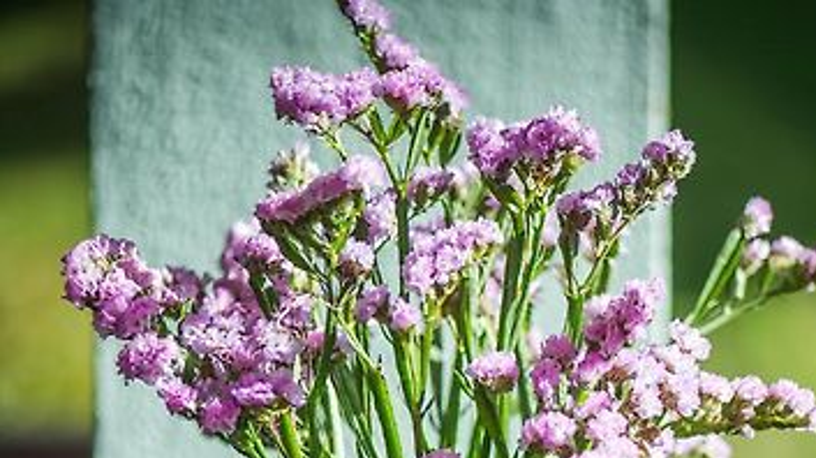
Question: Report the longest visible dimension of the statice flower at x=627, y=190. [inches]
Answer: 2.4in

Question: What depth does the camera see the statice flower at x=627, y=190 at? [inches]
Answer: 45.1in

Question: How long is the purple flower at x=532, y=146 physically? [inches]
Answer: 2.0in

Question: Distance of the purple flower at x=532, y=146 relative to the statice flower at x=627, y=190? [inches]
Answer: 1.7in

